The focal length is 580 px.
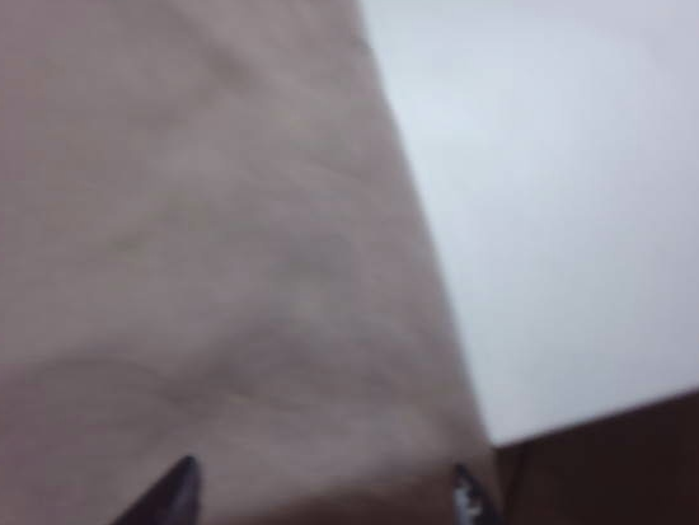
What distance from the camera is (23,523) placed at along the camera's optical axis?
0.587 ft

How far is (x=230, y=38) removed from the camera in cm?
22.2

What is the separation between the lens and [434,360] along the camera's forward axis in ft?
0.55

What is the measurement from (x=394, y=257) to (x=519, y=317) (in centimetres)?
4.1

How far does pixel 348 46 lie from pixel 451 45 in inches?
1.48

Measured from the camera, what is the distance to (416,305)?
0.566ft

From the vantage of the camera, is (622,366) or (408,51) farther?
(408,51)

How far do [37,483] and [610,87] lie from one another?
218 millimetres

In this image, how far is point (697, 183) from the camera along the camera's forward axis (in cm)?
16.6

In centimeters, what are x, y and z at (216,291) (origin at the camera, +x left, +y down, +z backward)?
(4.3, 0.9, -18.9)

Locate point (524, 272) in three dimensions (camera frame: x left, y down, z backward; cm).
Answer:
(-5.2, 0.3, -16.9)

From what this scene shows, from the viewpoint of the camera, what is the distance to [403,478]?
0.16 m

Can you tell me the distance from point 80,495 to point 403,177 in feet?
0.45

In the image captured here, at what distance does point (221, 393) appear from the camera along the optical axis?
17.8 centimetres

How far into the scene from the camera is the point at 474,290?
6.73 inches

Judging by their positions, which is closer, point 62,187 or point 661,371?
point 661,371

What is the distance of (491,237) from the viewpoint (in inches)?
6.89

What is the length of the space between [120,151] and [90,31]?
60mm

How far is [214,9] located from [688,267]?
7.54 inches

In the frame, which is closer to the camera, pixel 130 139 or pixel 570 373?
pixel 570 373

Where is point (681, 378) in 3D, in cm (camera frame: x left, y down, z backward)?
(-8.9, 3.1, -15.1)
